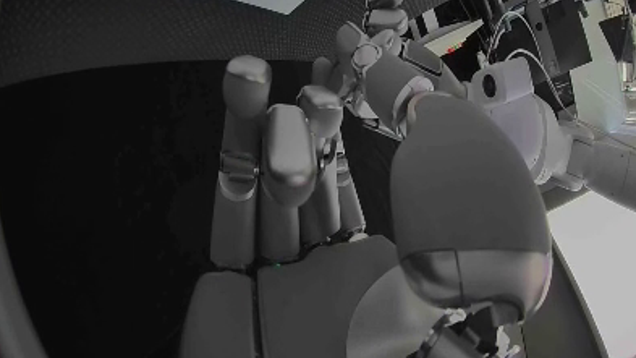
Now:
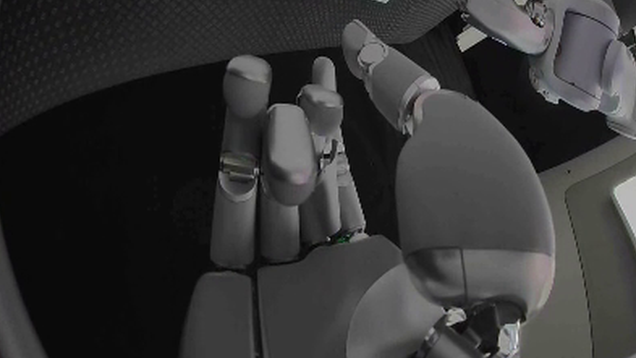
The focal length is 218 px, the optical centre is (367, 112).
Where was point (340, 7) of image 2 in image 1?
[222, 14]
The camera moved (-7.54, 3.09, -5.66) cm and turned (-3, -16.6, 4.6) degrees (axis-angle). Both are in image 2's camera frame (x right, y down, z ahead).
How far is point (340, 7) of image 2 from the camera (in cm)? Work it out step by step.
Match in image 1: (222, 14)
Lens distortion: too large to triangulate
Estimated depth: about 32.0 cm
